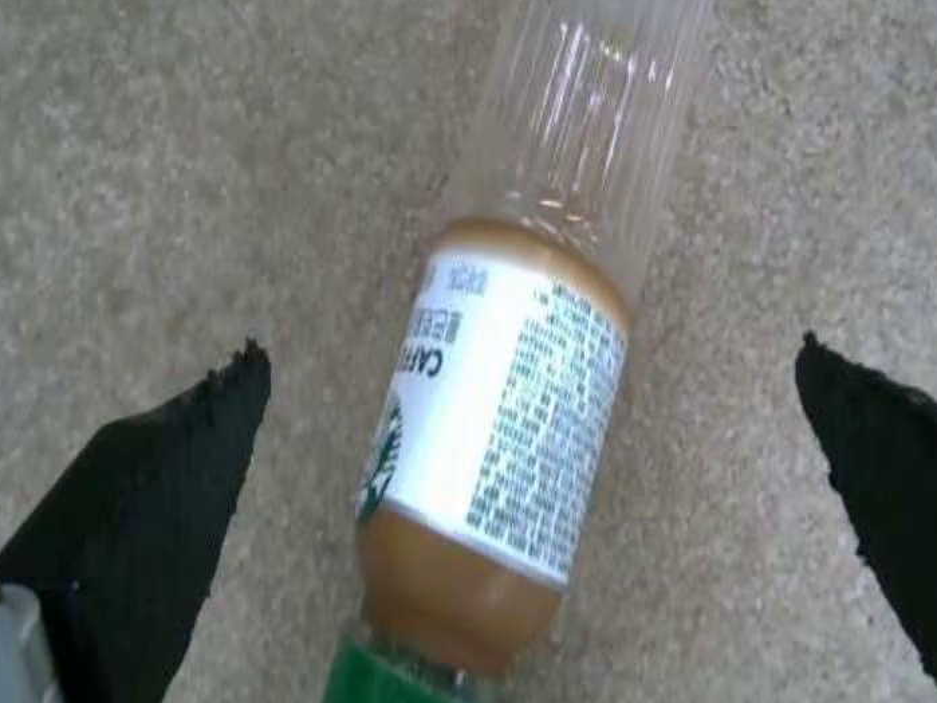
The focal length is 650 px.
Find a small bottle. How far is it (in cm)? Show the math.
Location: (495, 417)
Endpoints: (412, 310), (621, 364)
Apparent size = √((621 − 412)² + (364 − 310)²) = 216 px
Actual size ≈ 4.9 cm
Depth = focal length × actual size ÷ apparent size = 650 × 4.9 ÷ 216 = 14.7 cm
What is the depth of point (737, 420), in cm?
18.0
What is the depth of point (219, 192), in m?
0.21
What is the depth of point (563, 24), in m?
0.16
